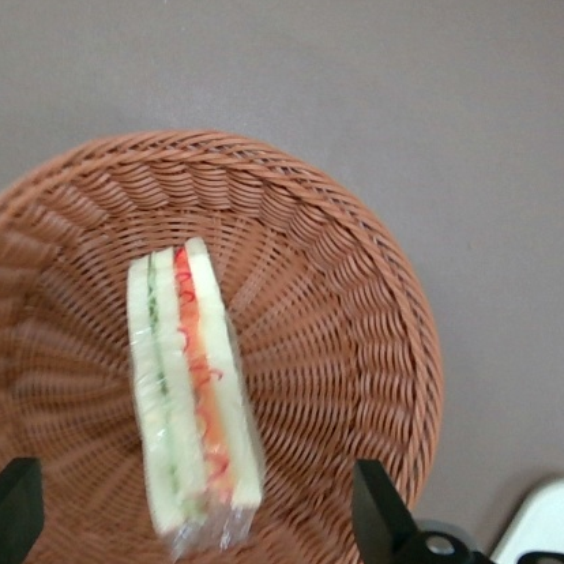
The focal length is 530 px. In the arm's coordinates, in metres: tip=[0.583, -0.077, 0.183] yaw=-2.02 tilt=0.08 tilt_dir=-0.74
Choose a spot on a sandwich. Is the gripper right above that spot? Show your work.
Sandwich: pixel (190, 401)
Where the gripper would land: (209, 396)
Error right in the picture ~ -0.009 m
Error up in the picture ~ -0.002 m
Picture right, in the arm's axes = (cos(yaw), sin(yaw)) = (cos(-2.02), sin(-2.02)) = (-0.434, -0.901)
Picture up, in the arm's axes = (-sin(yaw), cos(yaw)) = (0.901, -0.434)
Move = error right * picture right + error up * picture up = -0.009 * (-0.434, -0.901) + (-0.002) * (0.901, -0.434) = (0.002, 0.009) m
Goal = tip + move = (0.583, -0.077) + (0.002, 0.009) = (0.585, -0.068) m
Distance to move = sqrt(0.002**2 + 0.009**2) = 0.009 m
Lined up (within 0.02 m)? 0.009 < 0.02, so yes
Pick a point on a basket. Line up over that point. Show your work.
Basket: pixel (346, 278)
Where the gripper would land: (209, 396)
Error right in the picture ~ 0.079 m
Error up in the picture ~ 0.049 m
Picture right, in the arm's axes = (cos(yaw), sin(yaw)) = (cos(-2.02), sin(-2.02)) = (-0.434, -0.901)
Picture up, in the arm's axes = (-sin(yaw), cos(yaw)) = (0.901, -0.434)
Move = error right * picture right + error up * picture up = 0.079 * (-0.434, -0.901) + 0.049 * (0.901, -0.434) = (0.010, -0.092) m
Goal = tip + move = (0.583, -0.077) + (0.010, -0.092) = (0.593, -0.169) m
Distance to move = sqrt(0.010**2 + (-0.092)**2) = 0.093 m
Lined up before moving (within 0.02 m)? 0.093 >= 0.02, so no
